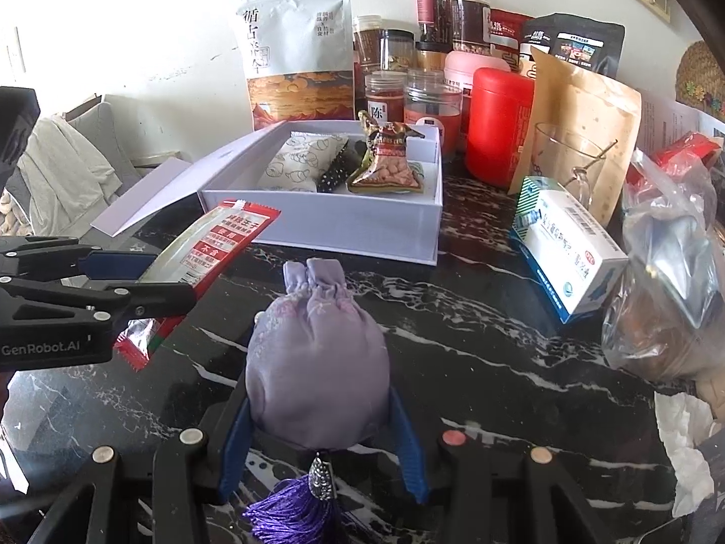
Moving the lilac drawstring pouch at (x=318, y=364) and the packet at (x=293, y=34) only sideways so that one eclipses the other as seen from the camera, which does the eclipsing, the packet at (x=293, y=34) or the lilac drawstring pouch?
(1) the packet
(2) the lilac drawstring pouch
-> 2
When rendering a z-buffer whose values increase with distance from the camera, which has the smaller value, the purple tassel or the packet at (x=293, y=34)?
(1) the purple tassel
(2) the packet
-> 1
